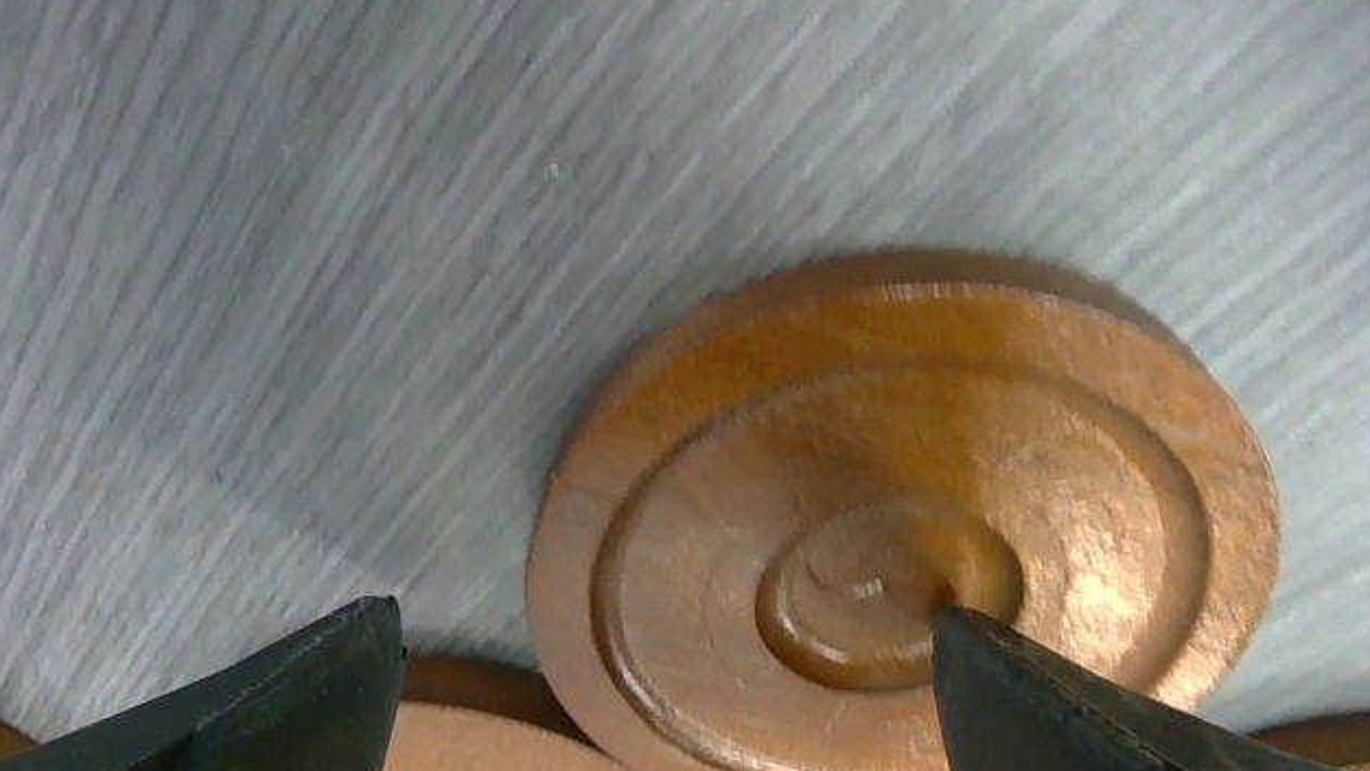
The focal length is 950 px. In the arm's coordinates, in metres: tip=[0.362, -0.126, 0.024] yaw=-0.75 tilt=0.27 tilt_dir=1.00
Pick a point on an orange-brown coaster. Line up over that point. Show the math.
Orange-brown coaster: pixel (915, 432)
Spot straight below the gripper: (664, 618)
Gap right in the image ≈ 0.034 m
Gap up in the image ≈ 0.036 m
Image right, in the arm's axes = (cos(yaw), sin(yaw)) = (cos(-0.75), sin(-0.75)) = (0.732, -0.682)
Image up, in the arm's axes = (-sin(yaw), cos(yaw)) = (0.682, 0.732)
Move = gap right · image right + gap up · image up = 0.034 · (0.732, -0.682) + 0.036 · (0.682, 0.732) = (0.049, 0.003) m
Goal = tip + move = (0.362, -0.126) + (0.049, 0.003) = (0.411, -0.123) m
Length of the move = √(0.049² + 0.003²) = 0.049 m
Lined up before the move (within 0.02 m)? 0.049 ≥ 0.02, so no
